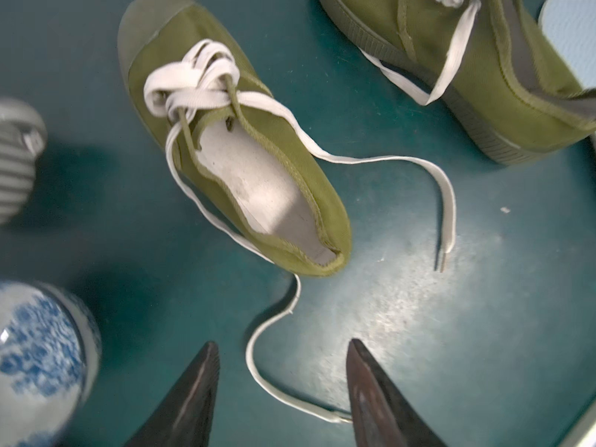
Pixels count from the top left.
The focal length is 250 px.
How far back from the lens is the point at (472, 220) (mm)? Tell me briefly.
The estimated depth of the point at (472, 220) from the camera is 239 mm.
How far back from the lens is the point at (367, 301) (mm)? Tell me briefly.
The estimated depth of the point at (367, 301) from the camera is 230 mm.
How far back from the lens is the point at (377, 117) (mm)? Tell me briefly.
The estimated depth of the point at (377, 117) from the camera is 236 mm.
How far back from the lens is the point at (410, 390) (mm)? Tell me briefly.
The estimated depth of the point at (410, 390) from the camera is 231 mm.
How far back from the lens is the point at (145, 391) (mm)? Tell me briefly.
The estimated depth of the point at (145, 391) from the camera is 213 mm.
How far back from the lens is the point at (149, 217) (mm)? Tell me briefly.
The estimated depth of the point at (149, 217) from the camera is 218 mm.
